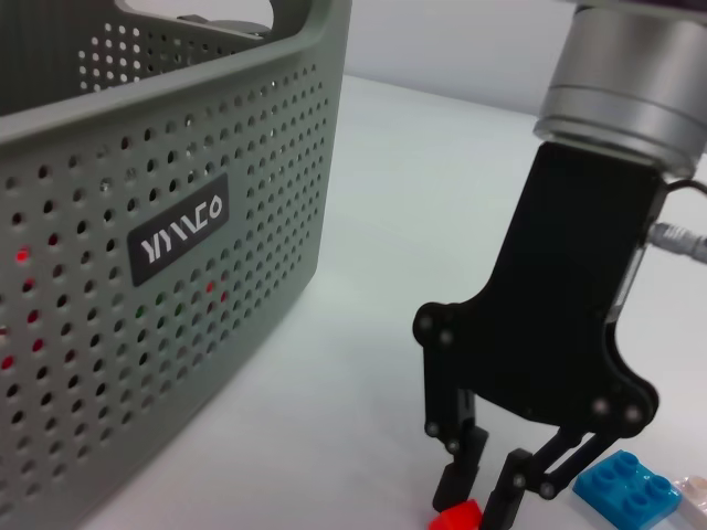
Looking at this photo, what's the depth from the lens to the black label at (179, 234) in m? 0.239
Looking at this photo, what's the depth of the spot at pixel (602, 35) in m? 0.194
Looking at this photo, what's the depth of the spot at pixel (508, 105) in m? 0.806
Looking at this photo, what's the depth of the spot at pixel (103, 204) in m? 0.200
